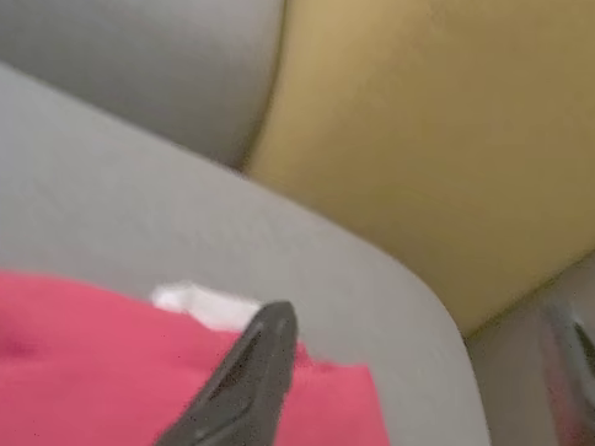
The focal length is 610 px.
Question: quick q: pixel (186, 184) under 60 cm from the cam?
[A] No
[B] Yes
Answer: B

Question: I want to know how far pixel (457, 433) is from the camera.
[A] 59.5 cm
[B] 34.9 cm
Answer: B

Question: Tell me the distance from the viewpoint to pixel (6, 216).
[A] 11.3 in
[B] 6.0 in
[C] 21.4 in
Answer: A

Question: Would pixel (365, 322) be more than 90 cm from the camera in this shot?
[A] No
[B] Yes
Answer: A

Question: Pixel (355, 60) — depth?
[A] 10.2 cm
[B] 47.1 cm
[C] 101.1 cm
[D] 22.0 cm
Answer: B

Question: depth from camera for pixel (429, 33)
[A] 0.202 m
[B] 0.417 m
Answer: B

